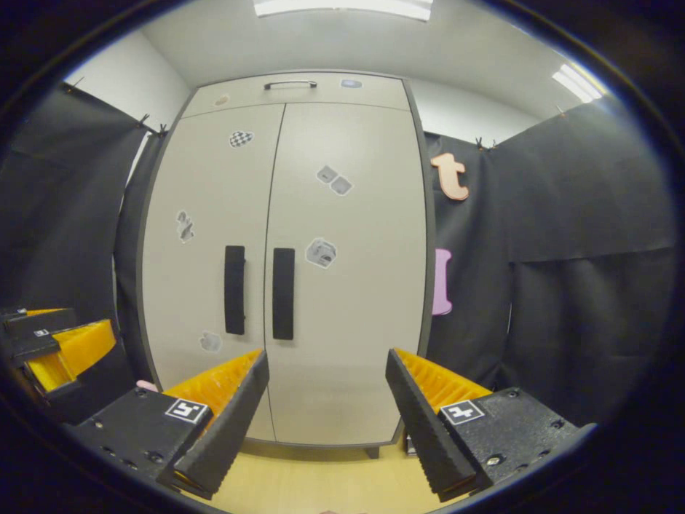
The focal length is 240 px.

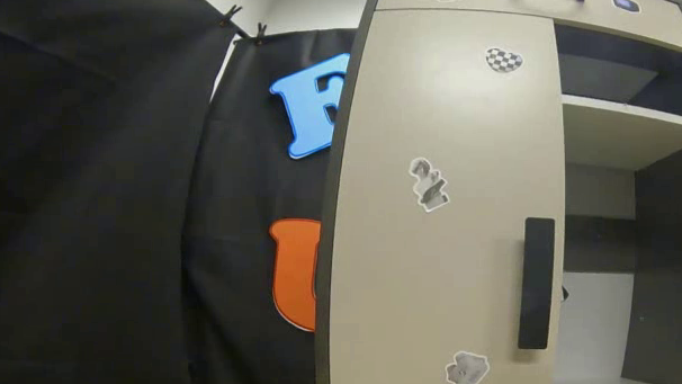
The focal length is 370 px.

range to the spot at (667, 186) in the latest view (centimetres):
39
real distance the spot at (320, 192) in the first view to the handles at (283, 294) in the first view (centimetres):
19
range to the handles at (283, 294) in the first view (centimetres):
31
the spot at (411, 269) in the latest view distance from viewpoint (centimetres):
33
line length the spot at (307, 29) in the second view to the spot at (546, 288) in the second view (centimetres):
105
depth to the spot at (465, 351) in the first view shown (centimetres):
91
